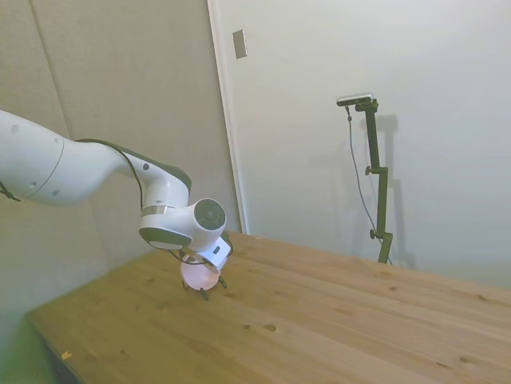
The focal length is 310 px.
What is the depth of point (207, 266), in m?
0.829
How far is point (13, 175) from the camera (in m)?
0.423
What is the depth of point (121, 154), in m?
0.586
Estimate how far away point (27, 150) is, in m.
0.426
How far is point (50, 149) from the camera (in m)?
0.450
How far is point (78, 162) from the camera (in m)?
0.484
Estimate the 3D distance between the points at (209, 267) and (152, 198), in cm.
26.8
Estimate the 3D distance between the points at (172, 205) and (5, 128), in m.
0.311
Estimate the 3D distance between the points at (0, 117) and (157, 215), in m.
0.300
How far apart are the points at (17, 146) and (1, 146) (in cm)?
1.7
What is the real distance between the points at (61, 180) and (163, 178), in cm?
22.7
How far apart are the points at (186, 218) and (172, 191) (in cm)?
7.7
